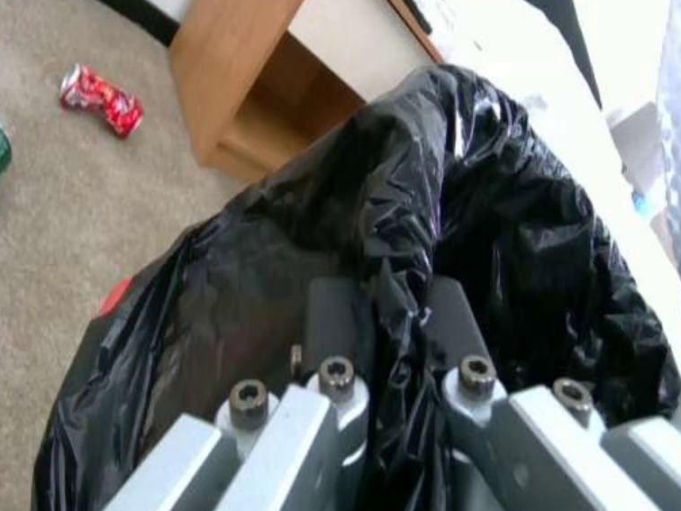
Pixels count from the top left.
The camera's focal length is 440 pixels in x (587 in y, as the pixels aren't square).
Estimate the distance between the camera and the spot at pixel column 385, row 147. About 13.0 cm.
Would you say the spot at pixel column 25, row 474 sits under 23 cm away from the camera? No.
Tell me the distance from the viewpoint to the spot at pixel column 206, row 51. About 91.1 cm.
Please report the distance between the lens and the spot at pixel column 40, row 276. About 54.5 cm.
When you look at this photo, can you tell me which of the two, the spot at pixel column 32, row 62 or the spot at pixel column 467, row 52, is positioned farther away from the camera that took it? The spot at pixel column 467, row 52.
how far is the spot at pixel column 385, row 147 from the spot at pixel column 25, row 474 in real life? About 48.5 cm.
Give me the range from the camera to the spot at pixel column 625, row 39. About 161.2 cm.
